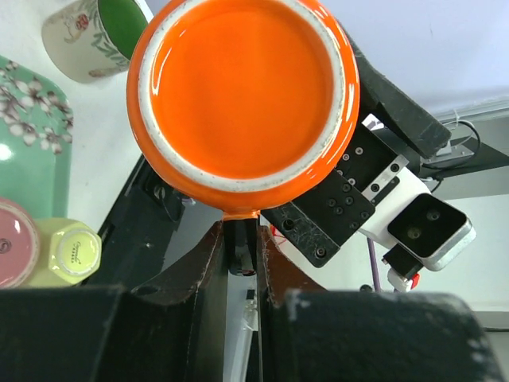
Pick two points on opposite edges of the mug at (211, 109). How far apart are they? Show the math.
Real span ≈ 7.9 cm
Edge pixels: (128, 109), (358, 109)
Apparent span = 358 - 128 = 230 px
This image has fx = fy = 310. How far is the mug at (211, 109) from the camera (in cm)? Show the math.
Distance from the camera = focal length · real span / apparent span = 310 · 7.9 / 230 = 10.6 cm
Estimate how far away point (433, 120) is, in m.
0.201
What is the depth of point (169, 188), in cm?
63.0
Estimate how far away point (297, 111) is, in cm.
10.8
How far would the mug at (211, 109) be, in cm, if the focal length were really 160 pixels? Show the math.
Distance from the camera = focal length · real span / apparent span = 160 · 7.9 / 230 = 5.5 cm
